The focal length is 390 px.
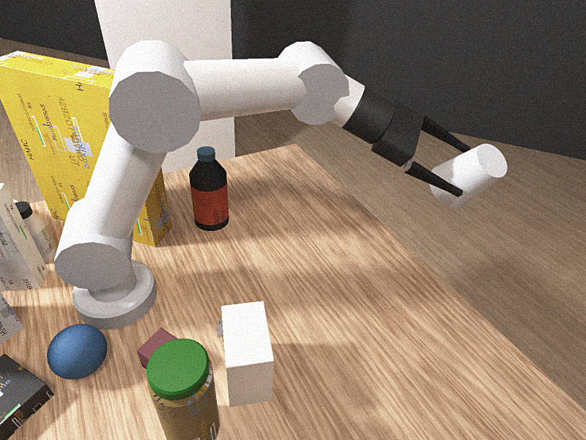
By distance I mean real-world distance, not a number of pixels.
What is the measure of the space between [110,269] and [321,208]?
0.43 m

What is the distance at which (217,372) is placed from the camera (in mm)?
513

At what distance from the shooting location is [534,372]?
1.789ft

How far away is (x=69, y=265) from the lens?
18.38 inches

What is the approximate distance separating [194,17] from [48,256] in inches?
55.56

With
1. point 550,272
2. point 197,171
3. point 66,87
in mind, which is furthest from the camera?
point 550,272

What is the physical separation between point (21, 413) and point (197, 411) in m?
0.23

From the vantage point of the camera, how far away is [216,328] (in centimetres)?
55.6

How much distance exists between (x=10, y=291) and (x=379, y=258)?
597mm

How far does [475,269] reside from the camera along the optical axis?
185.3 centimetres

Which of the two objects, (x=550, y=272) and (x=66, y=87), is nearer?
(x=66, y=87)

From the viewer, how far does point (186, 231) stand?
71.5 cm

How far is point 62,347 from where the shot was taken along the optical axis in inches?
17.96

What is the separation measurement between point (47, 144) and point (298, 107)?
39.6 centimetres

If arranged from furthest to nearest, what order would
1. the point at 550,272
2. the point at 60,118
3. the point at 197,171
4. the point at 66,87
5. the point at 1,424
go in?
the point at 550,272
the point at 197,171
the point at 60,118
the point at 66,87
the point at 1,424

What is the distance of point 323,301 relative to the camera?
614 mm

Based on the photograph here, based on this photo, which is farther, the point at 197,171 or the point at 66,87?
the point at 197,171

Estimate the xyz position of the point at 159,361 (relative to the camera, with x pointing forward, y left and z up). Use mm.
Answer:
(360, 125, -132)

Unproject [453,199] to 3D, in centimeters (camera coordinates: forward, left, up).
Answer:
(60.2, -25.0, 3.1)

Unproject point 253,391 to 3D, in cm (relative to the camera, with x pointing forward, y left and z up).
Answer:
(46.4, 4.8, -20.7)

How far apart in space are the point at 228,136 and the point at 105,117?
1.63 meters

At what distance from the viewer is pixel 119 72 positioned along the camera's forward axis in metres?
0.37

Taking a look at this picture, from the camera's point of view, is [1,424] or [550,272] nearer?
[1,424]
